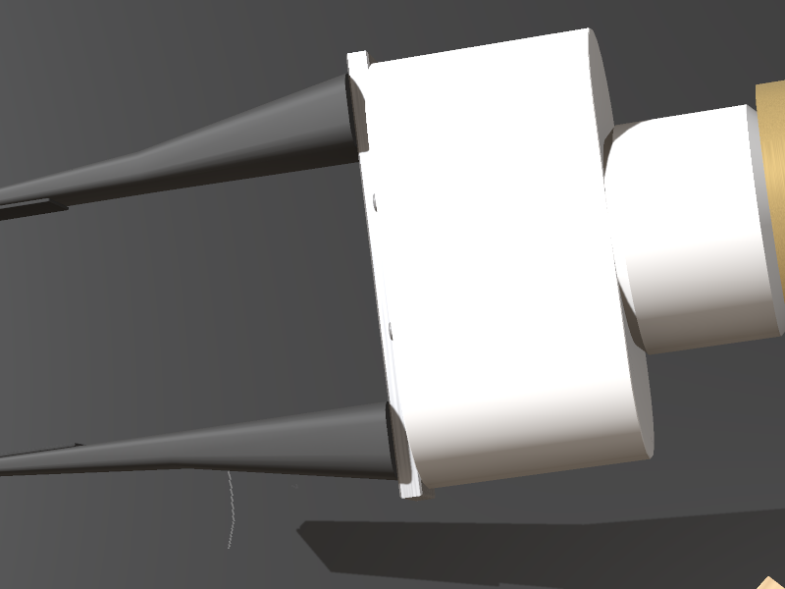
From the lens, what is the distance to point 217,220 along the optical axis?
88.0cm

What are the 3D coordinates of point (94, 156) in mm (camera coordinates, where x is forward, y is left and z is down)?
(884, 99, -46)

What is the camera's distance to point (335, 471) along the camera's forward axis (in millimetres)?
695

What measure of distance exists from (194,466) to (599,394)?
0.367ft

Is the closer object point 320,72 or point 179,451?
point 179,451

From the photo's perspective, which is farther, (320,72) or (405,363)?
(320,72)

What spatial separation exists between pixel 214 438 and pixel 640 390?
113 millimetres

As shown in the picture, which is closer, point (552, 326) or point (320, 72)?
point (552, 326)

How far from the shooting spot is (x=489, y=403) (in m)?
0.677

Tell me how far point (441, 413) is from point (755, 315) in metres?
0.083

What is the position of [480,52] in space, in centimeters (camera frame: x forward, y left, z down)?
(69.7, -2.3, -6.3)

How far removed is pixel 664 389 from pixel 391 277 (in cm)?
21.3

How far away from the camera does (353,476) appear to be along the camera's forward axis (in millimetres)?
705

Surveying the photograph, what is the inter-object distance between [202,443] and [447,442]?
0.223 feet

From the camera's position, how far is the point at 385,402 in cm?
69.4

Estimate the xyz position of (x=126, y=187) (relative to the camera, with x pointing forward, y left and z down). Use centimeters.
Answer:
(72.2, 7.2, -2.9)

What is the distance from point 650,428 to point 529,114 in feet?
0.294

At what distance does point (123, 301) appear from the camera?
0.866m

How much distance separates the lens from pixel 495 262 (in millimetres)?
680

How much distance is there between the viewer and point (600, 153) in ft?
2.224

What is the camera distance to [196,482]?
0.847 m
